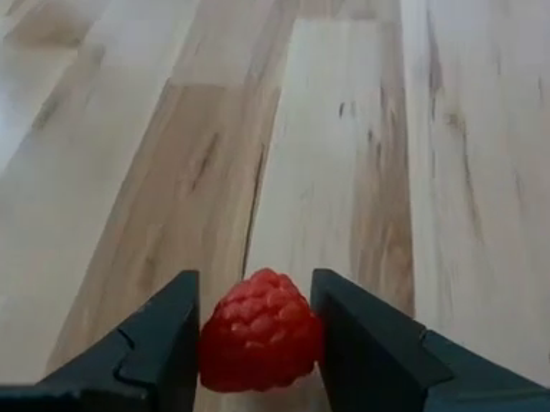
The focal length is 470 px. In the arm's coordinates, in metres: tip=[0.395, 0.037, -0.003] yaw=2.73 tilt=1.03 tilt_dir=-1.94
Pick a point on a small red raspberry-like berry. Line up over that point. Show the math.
Small red raspberry-like berry: at (260, 330)
Going straight down, the gripper lands at: (264, 295)
Gap right in the image ≈ -0.001 m
Gap up in the image ≈ -0.015 m
Image right, in the arm's axes = (cos(yaw), sin(yaw)) = (cos(2.73), sin(2.73)) = (-0.916, 0.400)
Image up, in the arm's axes = (-sin(yaw), cos(yaw)) = (-0.400, -0.916)
Move = gap right · image right + gap up · image up = -0.001 · (-0.916, 0.400) + (-0.015) · (-0.400, -0.916) = (0.007, 0.013) m
Target = tip + move = (0.395, 0.037) + (0.007, 0.013) = (0.402, 0.050) m
Length of the move = √(0.007² + 0.013²) = 0.015 m
Lined up before moving (within 0.02 m)? 0.015 < 0.02, so yes
